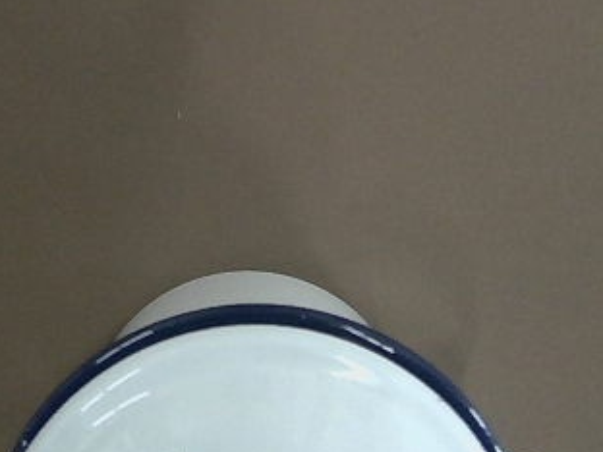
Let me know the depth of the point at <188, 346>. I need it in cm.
16.1
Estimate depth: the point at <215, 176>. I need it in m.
0.274
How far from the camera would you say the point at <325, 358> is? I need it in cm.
16.3
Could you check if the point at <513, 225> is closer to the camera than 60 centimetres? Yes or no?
Yes
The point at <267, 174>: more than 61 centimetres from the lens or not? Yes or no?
No
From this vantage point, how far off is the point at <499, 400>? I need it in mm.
284
